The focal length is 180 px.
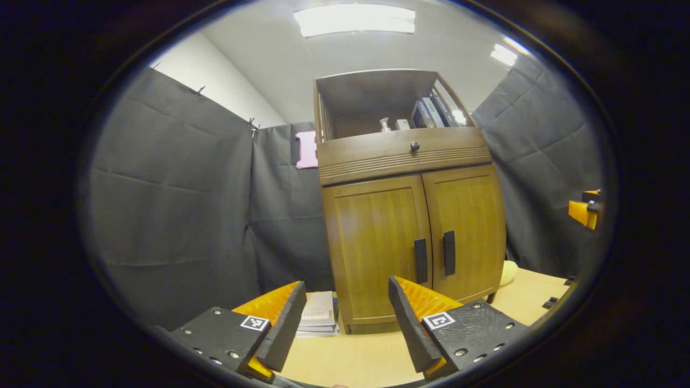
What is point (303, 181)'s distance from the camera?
48.82 inches

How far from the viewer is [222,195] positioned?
864mm

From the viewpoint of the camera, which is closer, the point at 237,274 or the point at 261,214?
the point at 237,274

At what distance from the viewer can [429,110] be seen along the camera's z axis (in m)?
0.699

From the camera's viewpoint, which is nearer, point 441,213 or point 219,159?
point 441,213

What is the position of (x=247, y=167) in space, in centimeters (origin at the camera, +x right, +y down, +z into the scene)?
(-73.9, -25.3, 115.0)

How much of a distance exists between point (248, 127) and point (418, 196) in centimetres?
146.8

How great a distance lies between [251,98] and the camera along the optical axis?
1.877m

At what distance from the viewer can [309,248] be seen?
111.6 centimetres

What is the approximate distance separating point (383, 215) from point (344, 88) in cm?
81.9

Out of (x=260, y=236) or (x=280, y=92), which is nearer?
(x=260, y=236)

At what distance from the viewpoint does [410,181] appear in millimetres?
524

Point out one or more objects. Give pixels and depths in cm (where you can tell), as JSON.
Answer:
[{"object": "table", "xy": [351, 361]}, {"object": "cabinet", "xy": [409, 216], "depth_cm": 50.7}]

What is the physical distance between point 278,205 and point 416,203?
0.946 meters

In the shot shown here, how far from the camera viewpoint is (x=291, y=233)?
112.1 centimetres

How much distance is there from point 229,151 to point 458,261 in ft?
4.725

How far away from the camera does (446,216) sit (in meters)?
0.486

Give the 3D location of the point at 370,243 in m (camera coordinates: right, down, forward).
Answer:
(0.082, 0.166, 0.510)
